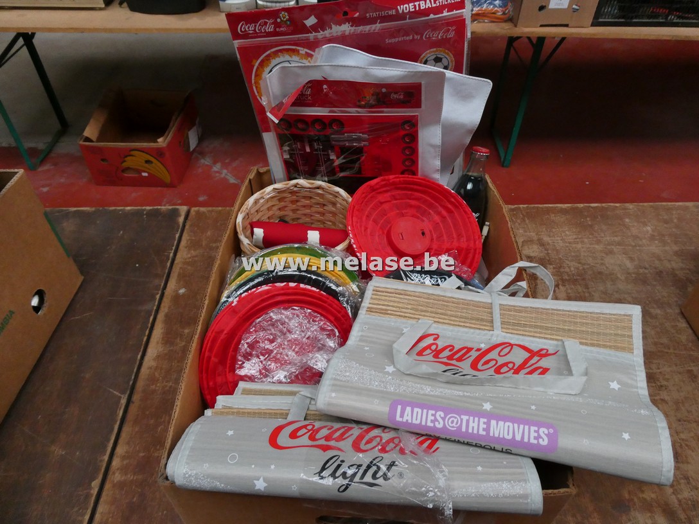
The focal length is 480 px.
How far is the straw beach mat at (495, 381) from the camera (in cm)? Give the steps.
Edges: (321, 377), (673, 451)
Actual span ≈ 43.5 cm
Span in pixels = √((673 - 321)² + (451 - 377)²) = 360 px
Depth = focal length · actual span / span in pixels = 480 · 43.5 / 360 = 58.0 cm
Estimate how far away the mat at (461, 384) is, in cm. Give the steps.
Edges: (321, 377), (673, 451)
Actual span ≈ 43.5 cm
Span in pixels = √((673 - 321)² + (451 - 377)²) = 360 px
Depth = focal length · actual span / span in pixels = 480 · 43.5 / 360 = 58.0 cm
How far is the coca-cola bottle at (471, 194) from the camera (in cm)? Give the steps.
Edges: (485, 147), (481, 231)
Actual span ≈ 14.6 cm
Span in pixels = √((485 - 481)² + (231 - 147)²) = 84 px
Depth = focal length · actual span / span in pixels = 480 · 14.6 / 84 = 83.4 cm
